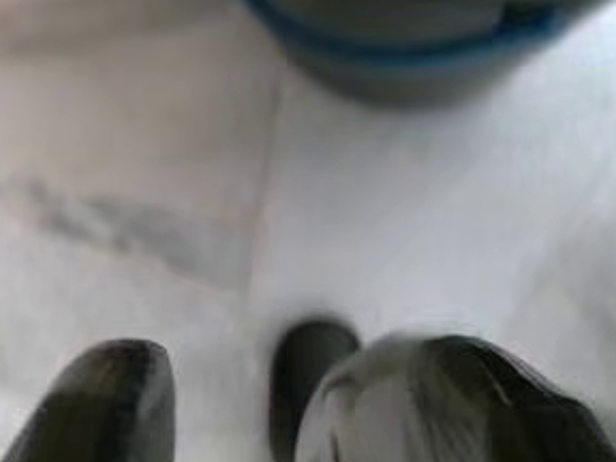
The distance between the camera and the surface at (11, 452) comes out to 0.070 m.
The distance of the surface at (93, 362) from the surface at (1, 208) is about 0.589 m.
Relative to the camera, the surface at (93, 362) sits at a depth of 0.085 m.
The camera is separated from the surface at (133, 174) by 0.641 m.
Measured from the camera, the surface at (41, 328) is 0.625 m away.
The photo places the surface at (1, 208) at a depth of 0.636 m.
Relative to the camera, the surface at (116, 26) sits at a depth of 0.653 m.
